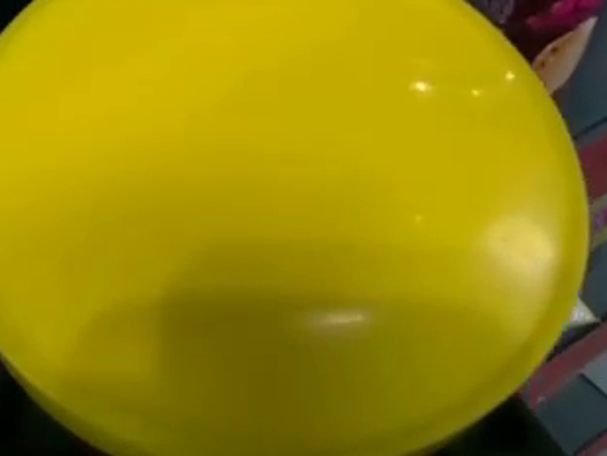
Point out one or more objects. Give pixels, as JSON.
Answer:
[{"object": "maroon can", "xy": [264, 207]}]

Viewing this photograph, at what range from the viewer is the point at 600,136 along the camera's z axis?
1.444 ft

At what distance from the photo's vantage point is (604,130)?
44.3 cm

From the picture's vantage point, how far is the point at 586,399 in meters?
1.228

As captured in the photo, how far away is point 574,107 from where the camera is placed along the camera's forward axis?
0.462 m
